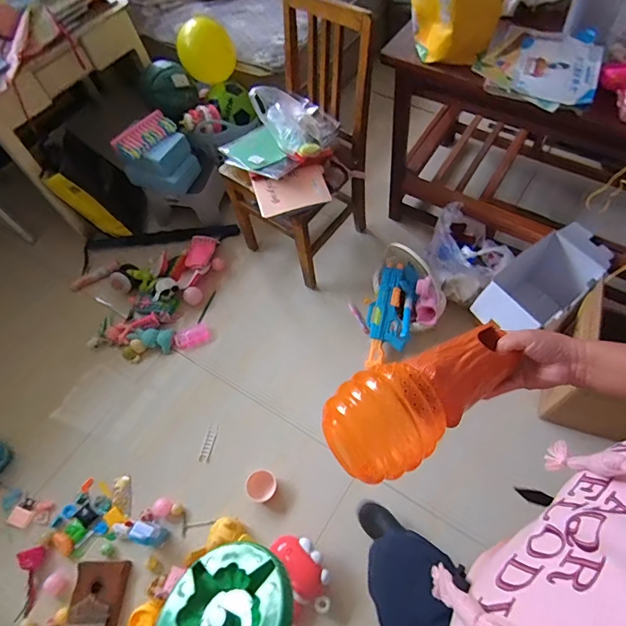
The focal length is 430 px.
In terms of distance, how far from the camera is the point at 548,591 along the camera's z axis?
211 millimetres

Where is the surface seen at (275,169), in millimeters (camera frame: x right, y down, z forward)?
(-108, -435, 1352)

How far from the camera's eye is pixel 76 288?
1791 millimetres

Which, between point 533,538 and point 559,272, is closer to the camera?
point 533,538

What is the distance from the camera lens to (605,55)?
110.1 centimetres

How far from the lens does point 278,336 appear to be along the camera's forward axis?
60.85 inches

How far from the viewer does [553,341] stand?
1.544 feet

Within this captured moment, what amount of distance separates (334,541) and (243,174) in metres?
1.153

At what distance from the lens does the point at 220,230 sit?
181.9 cm

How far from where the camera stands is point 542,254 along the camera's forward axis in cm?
141.5

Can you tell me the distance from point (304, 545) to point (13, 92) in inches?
65.56

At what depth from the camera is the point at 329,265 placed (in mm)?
1862

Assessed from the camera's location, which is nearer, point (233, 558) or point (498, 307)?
point (233, 558)

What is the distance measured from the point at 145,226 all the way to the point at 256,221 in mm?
529

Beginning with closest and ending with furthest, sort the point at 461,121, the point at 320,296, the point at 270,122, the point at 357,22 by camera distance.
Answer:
1. the point at 357,22
2. the point at 270,122
3. the point at 320,296
4. the point at 461,121

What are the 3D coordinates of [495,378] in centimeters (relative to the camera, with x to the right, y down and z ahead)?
(21.1, 7.6, 47.1)

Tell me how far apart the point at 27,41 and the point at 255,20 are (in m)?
0.944

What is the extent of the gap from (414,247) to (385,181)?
320 mm

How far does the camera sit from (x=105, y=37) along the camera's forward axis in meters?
1.692

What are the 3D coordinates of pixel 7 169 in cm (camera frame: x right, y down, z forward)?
(-141.2, -66.2, 219.1)

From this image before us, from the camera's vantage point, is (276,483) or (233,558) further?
(276,483)

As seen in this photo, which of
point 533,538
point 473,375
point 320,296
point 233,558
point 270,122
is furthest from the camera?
point 320,296

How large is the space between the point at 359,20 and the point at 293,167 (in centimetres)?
42.5
